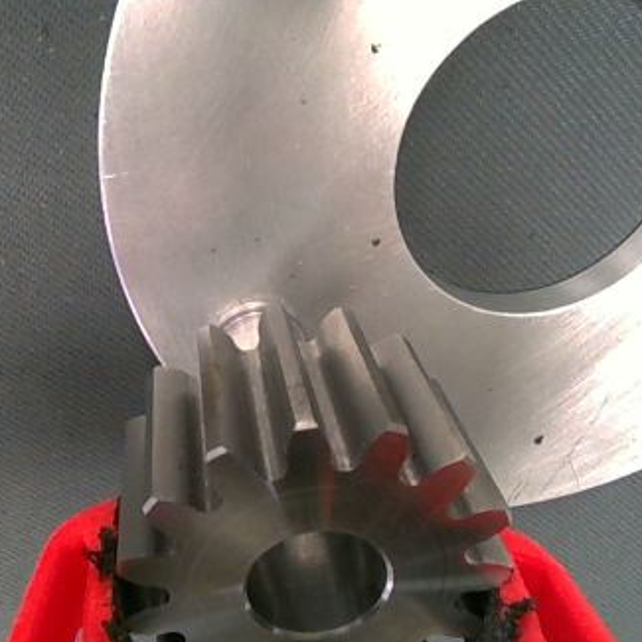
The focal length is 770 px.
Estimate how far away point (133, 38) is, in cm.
10.1
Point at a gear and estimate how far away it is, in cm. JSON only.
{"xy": [311, 526], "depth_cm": 7.7}
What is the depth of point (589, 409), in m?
0.138
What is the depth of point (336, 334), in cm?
9.0
